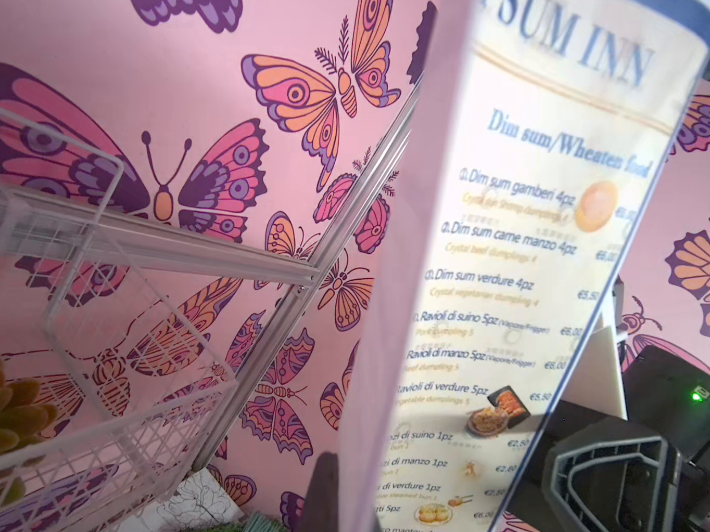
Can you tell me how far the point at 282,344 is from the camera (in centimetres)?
64.5

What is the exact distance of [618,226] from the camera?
0.115m

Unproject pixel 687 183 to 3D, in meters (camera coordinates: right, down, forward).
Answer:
(0.462, -0.107, 0.512)

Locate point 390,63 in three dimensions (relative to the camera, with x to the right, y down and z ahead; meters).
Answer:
(0.048, -0.267, 0.505)

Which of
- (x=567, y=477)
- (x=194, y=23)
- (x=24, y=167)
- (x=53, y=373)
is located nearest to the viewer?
(x=567, y=477)

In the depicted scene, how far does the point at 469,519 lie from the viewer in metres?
0.154

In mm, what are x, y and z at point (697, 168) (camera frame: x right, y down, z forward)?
(473, -126, 511)

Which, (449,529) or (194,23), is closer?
(449,529)

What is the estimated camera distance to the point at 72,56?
20.8 cm

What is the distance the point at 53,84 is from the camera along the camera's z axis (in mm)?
206

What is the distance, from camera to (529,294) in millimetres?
117

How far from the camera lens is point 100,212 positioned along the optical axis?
0.744 feet

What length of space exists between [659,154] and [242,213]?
1.253 feet

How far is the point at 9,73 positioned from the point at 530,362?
293 millimetres

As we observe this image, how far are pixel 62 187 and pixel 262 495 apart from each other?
1.966 ft

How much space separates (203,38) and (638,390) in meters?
0.399

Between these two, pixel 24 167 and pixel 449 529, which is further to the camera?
pixel 24 167

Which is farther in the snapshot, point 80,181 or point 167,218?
point 167,218

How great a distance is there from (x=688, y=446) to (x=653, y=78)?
0.247 metres

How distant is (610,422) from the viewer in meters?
0.181

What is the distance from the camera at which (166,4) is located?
237mm

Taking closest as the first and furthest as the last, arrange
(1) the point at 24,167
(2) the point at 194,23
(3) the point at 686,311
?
1. (1) the point at 24,167
2. (2) the point at 194,23
3. (3) the point at 686,311

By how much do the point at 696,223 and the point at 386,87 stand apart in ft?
1.529
